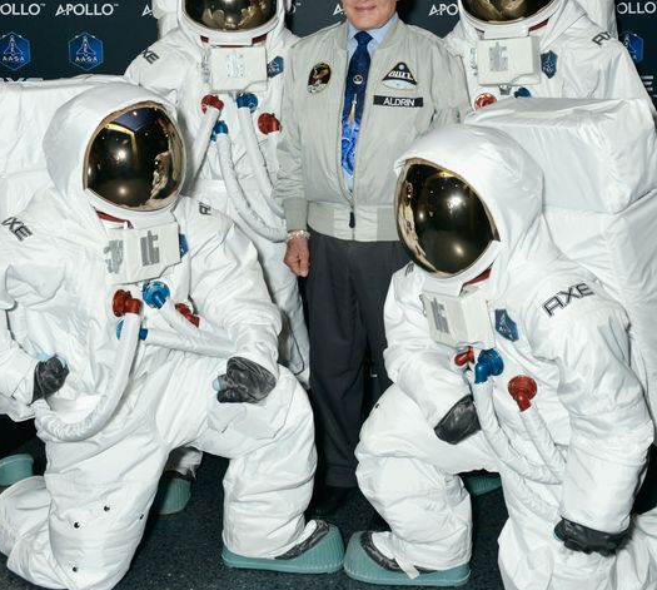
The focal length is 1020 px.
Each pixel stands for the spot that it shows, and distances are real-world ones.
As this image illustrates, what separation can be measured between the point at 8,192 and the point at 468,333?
52.0 inches

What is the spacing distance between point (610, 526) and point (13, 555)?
147 centimetres

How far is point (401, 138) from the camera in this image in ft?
9.02

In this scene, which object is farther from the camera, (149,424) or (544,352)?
(149,424)

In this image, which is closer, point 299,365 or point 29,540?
point 29,540

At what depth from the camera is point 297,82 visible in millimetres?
2905

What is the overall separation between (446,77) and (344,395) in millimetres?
953

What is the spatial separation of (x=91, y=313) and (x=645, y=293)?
1285 millimetres

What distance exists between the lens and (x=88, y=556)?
2.43 metres

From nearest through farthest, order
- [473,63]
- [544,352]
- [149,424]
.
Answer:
[544,352] → [149,424] → [473,63]

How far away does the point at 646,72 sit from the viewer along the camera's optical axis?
3.53m

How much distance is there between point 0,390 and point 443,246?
1.09 meters

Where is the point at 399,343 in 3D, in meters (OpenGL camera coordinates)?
(0.17, -0.12, -2.40)

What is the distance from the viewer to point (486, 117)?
2.39 meters

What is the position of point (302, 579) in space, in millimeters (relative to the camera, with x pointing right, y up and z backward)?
(-66, -711, -2554)

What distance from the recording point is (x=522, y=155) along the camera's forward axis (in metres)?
2.20

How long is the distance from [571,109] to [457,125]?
264 mm

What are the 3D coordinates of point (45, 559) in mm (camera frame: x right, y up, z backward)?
(-691, -645, -2503)

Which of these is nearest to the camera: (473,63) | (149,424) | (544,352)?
(544,352)

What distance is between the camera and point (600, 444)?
82.1 inches

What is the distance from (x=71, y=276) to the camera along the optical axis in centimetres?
243

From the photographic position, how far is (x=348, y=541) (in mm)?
2719

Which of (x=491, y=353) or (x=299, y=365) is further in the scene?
(x=299, y=365)
